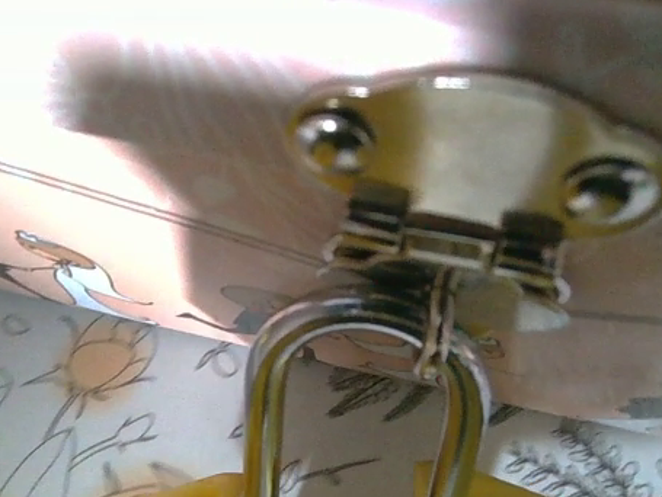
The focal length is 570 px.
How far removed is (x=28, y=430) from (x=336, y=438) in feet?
0.196

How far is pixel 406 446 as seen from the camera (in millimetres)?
102

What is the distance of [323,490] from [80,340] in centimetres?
5.7

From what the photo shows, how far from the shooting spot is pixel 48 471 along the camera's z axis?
4.05 inches

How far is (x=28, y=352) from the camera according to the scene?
113 millimetres

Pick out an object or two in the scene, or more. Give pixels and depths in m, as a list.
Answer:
- padlock (264, 448): 0.074 m

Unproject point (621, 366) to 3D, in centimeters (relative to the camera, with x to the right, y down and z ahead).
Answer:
(3.7, 1.5, 7.1)

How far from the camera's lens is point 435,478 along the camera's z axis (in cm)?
6.9

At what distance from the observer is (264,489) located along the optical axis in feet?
0.247

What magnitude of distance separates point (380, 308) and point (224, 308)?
0.111 ft

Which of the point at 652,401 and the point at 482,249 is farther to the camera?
the point at 652,401

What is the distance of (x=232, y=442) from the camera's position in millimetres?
104

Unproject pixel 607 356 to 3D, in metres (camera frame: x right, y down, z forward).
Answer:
(0.034, 0.014, 0.070)

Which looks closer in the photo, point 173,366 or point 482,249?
point 482,249

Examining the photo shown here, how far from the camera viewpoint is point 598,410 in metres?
0.089

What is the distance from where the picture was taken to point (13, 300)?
0.386 ft

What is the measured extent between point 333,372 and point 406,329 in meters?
0.049
